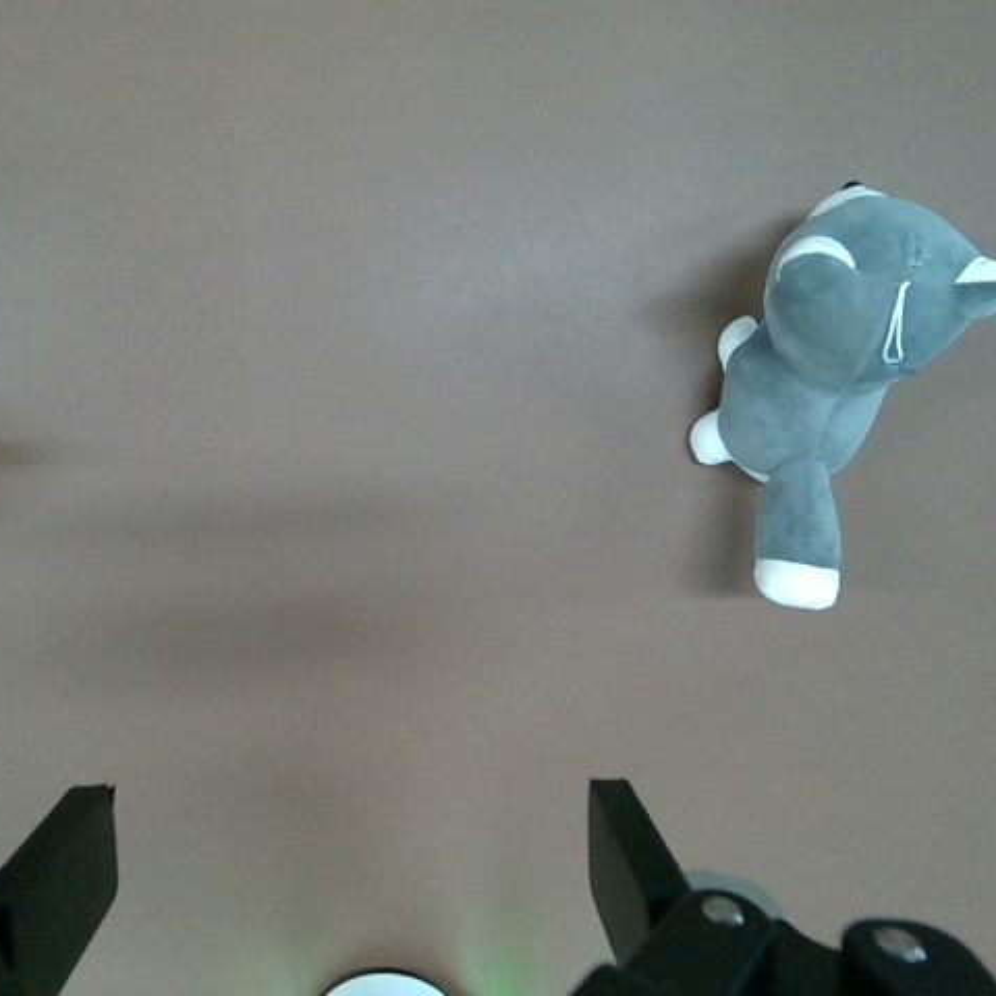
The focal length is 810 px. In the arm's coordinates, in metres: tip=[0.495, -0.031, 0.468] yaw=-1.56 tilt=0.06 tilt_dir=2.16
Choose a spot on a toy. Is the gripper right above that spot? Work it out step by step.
Toy: pixel (878, 285)
Spot straight below the gripper: (417, 486)
Offset right in the image ≈ 0.267 m
Offset up in the image ≈ 0.134 m
Image right, in the arm's axes = (cos(yaw), sin(yaw)) = (cos(-1.56), sin(-1.56)) = (0.011, -1.000)
Image up, in the arm's axes = (-sin(yaw), cos(yaw)) = (1.000, 0.011)
Move = offset right * image right + offset up * image up = 0.267 * (0.011, -1.000) + 0.134 * (1.000, 0.011) = (0.137, -0.266) m
Target = tip + move = (0.495, -0.031) + (0.137, -0.266) = (0.632, -0.297) m
Distance to move = sqrt(0.137^2 + (-0.266)^2) = 0.299 m
Lined up (within 0.02 m)? 0.299 >= 0.02, so no
